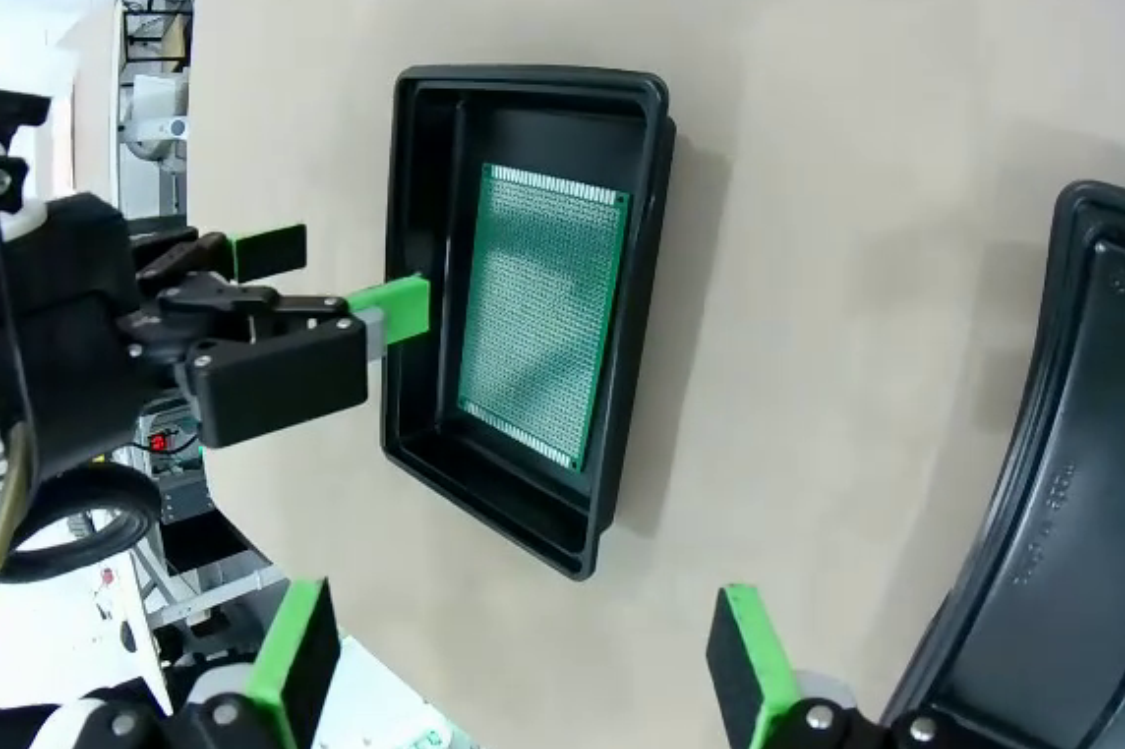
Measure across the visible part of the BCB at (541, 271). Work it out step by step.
True span ~ 12.1 cm
Edges: (513, 439), (558, 177)
Span in the image = sqrt((558 - 513)**2 + (439 - 177)**2) = 266 px
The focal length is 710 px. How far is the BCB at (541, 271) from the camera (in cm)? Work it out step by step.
Distance = focal length * true span / span in the image = 710 * 12.1 / 266 = 32.3 cm
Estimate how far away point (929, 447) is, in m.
0.199
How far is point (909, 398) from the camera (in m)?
0.201
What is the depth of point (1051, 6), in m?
0.136
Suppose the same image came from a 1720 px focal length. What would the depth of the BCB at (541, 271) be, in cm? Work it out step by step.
Distance = focal length * true span / span in the image = 1720 * 12.1 / 266 = 78.2 cm
